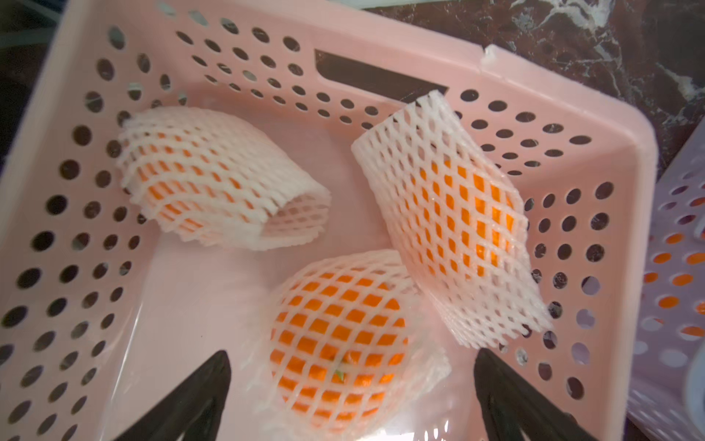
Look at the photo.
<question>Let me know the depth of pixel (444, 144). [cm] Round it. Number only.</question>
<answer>12</answer>
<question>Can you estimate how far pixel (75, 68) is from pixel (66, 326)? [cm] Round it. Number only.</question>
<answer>11</answer>
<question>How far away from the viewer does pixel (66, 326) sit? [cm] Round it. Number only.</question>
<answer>12</answer>
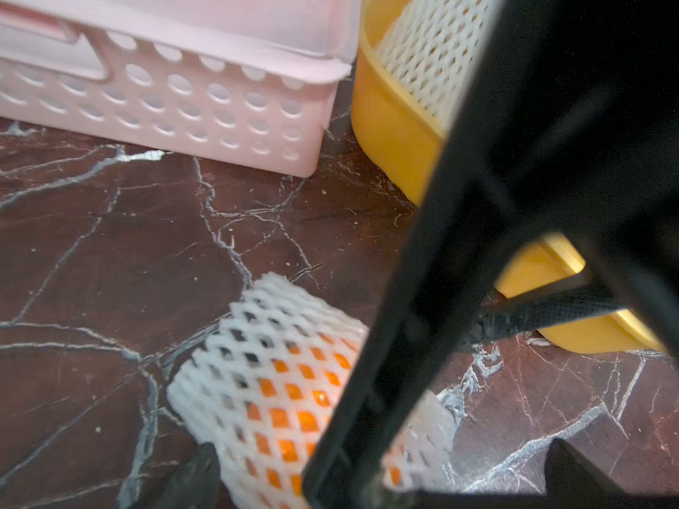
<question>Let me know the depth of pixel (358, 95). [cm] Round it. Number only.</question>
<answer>18</answer>
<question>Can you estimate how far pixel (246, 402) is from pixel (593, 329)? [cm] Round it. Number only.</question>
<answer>16</answer>
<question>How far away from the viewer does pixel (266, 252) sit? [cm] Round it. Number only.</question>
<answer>18</answer>
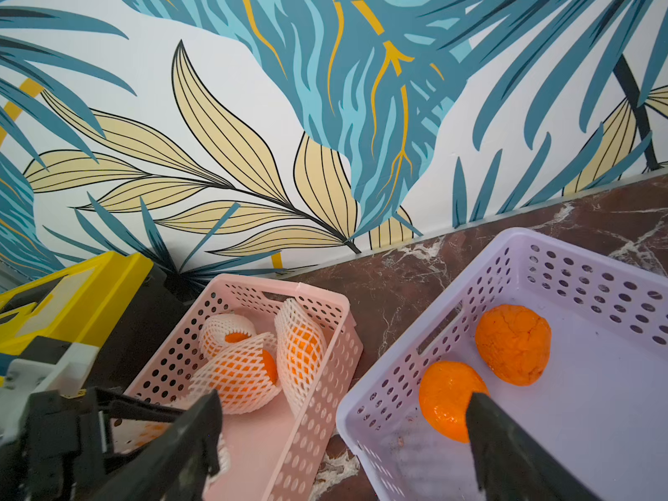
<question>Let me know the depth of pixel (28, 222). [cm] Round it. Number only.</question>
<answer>50</answer>
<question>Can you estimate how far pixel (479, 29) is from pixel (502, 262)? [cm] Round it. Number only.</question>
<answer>24</answer>
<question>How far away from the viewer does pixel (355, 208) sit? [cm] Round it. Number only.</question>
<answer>45</answer>
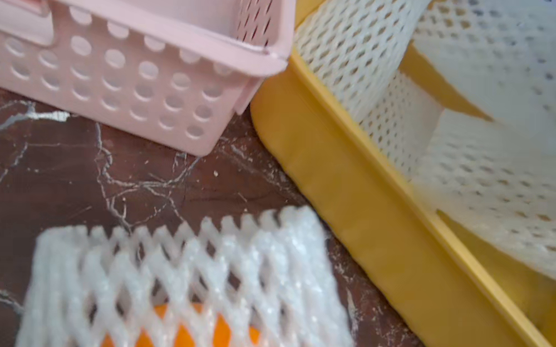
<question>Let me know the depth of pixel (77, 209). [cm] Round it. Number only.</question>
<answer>17</answer>
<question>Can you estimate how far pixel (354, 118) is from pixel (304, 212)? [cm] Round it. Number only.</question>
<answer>14</answer>
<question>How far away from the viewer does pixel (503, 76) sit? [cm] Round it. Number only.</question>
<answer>24</answer>
